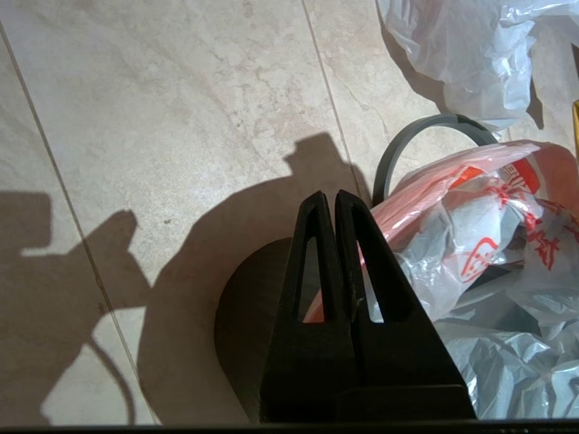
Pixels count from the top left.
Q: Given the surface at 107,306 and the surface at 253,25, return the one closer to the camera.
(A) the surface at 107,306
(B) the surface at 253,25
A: A
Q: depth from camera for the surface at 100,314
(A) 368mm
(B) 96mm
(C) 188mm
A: A
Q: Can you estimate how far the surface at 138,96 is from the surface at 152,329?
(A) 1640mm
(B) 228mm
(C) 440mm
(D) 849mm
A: B
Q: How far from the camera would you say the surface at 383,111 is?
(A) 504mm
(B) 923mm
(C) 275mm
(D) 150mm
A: A
